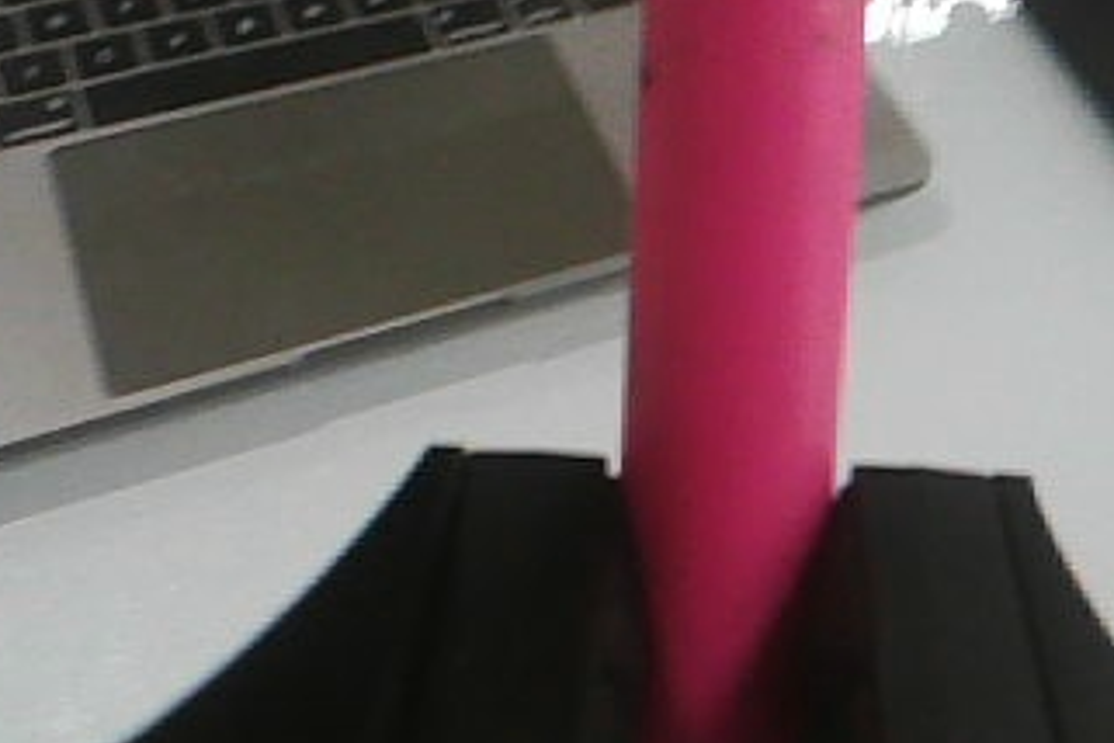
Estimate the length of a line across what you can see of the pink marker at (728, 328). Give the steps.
Real size ≈ 1.3 cm
Edges: (632, 322), (844, 336)
Size in the image = √((844 - 632)² + (336 - 322)²) = 212 px
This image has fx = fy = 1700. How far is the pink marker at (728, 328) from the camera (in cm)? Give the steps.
Depth = focal length × real size / size in the image = 1700 × 1.3 / 212 = 10.4 cm
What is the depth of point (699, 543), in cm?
10.8
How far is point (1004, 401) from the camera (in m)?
0.426
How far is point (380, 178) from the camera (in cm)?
44.7
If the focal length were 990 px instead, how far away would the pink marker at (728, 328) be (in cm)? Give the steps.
Depth = focal length × real size / size in the image = 990 × 1.3 / 212 = 6.1 cm
